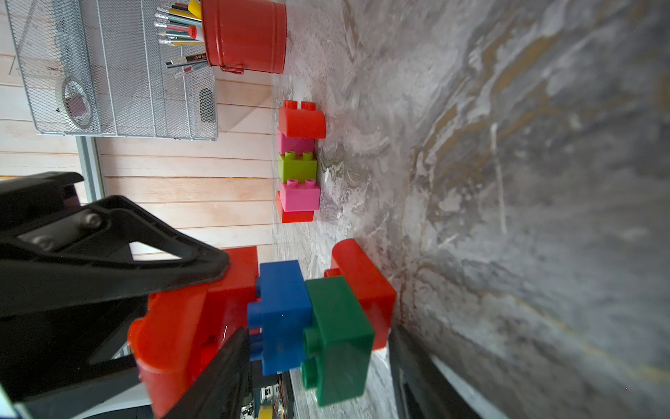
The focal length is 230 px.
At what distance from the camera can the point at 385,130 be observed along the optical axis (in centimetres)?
10.8

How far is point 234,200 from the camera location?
66.7cm

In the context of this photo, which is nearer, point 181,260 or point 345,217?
point 181,260

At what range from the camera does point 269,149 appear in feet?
2.150

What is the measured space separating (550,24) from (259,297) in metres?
0.116

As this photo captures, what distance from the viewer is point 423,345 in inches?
3.52

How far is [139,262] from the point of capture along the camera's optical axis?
0.312 feet

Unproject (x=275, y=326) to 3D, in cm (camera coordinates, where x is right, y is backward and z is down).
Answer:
(-1.6, -8.3, 4.0)

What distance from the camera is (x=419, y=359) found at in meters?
0.073

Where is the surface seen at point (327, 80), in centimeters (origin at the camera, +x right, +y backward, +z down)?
(0.5, -18.0, -9.1)

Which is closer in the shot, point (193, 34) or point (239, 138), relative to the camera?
point (193, 34)

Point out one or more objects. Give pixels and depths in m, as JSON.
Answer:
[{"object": "blue brick", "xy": [281, 316], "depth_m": 0.083}]

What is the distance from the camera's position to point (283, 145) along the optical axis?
210 mm

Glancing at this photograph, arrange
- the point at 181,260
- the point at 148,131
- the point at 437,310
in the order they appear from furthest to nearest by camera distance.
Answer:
the point at 148,131 → the point at 181,260 → the point at 437,310

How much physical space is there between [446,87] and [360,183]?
0.068m

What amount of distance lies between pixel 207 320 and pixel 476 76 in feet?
0.393

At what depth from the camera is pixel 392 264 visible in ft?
0.351

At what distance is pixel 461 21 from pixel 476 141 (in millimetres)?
34
